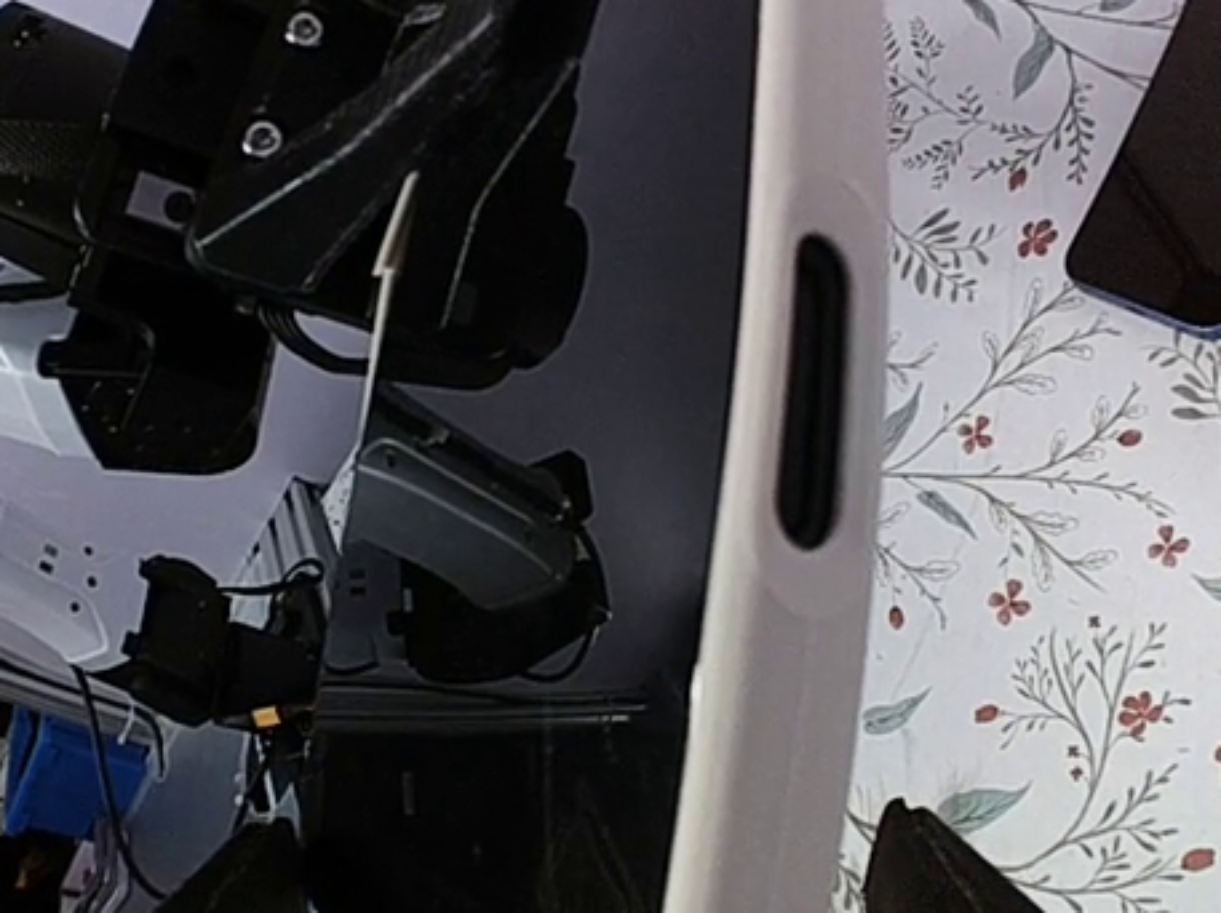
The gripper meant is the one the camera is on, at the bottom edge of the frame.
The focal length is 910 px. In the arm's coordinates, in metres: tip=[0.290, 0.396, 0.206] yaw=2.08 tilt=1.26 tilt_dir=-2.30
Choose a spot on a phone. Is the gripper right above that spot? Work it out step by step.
Phone: at (1184, 222)
Where the gripper would land: (585, 871)
Gap right in the picture ≈ 0.101 m
Gap up in the picture ≈ 0.182 m
Picture right, in the arm's axes = (cos(yaw), sin(yaw)) = (cos(2.08), sin(2.08)) = (-0.487, 0.873)
Picture up, in the arm's axes = (-sin(yaw), cos(yaw)) = (-0.873, -0.487)
Move = gap right × picture right + gap up × picture up = 0.101 × (-0.487, 0.873) + 0.182 × (-0.873, -0.487) = (-0.208, 0.000) m
Target = tip + move = (0.290, 0.396) + (-0.208, 0.000) = (0.082, 0.396) m
Length of the move = √((-0.208)² + 0.000²) = 0.208 m
Lined up (within 0.02 m)? 0.208 ≥ 0.02, so no
